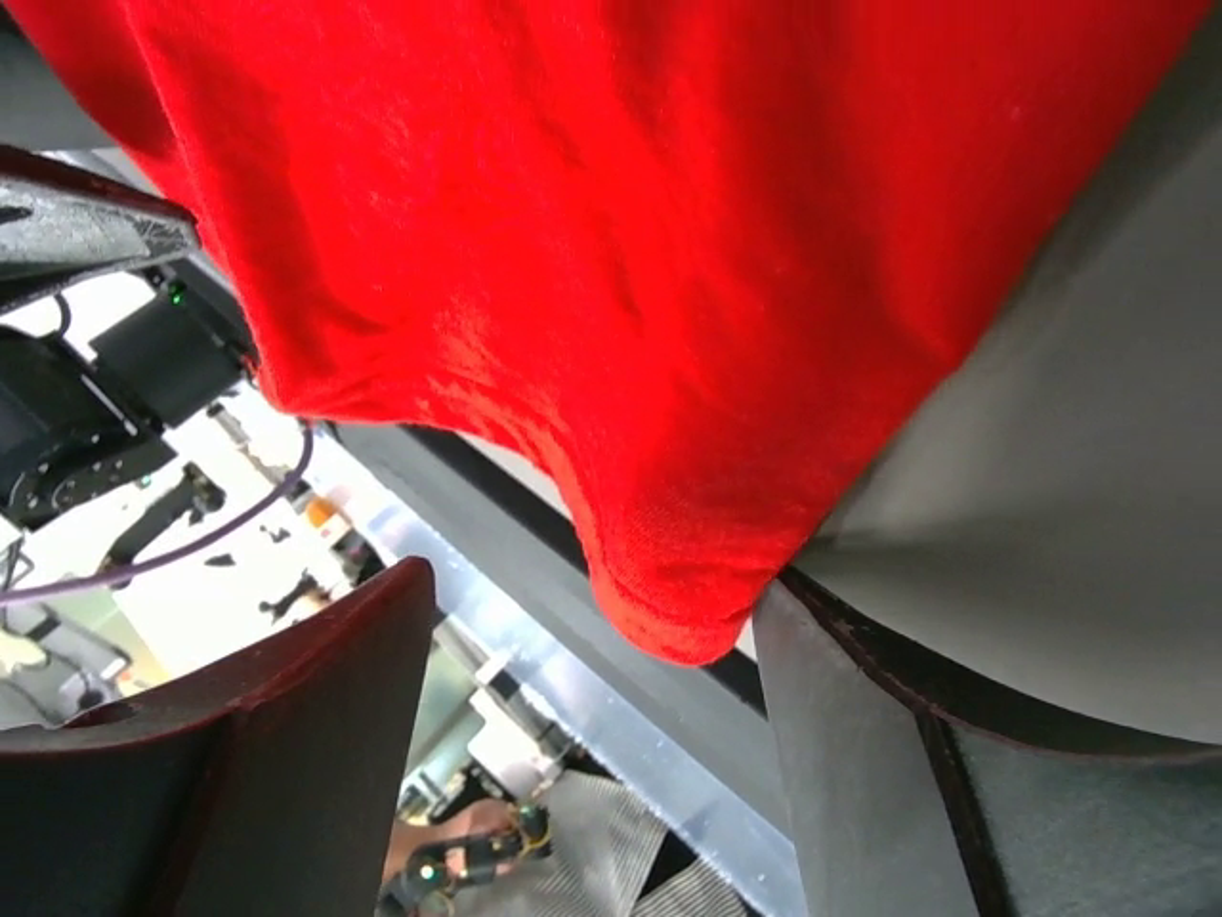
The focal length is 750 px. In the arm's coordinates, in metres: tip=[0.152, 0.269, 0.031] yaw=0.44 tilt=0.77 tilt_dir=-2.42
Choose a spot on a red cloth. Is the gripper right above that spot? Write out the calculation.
Red cloth: at (663, 247)
Where the gripper would land: (596, 562)
Gap right in the picture ≈ 0.000 m
Gap up in the picture ≈ 0.076 m
Picture right, in the arm's axes = (cos(yaw), sin(yaw)) = (cos(0.44), sin(0.44)) = (0.905, 0.426)
Picture up, in the arm's axes = (-sin(yaw), cos(yaw)) = (-0.426, 0.905)
Move = gap right × picture right + gap up × picture up = 0.000 × (0.905, 0.426) + 0.076 × (-0.426, 0.905) = (-0.032, 0.069) m
Target = tip + move = (0.152, 0.269) + (-0.032, 0.069) = (0.120, 0.338) m
Length of the move = √((-0.032)² + 0.069²) = 0.076 m
Lined up (within 0.02 m)? 0.076 ≥ 0.02, so no
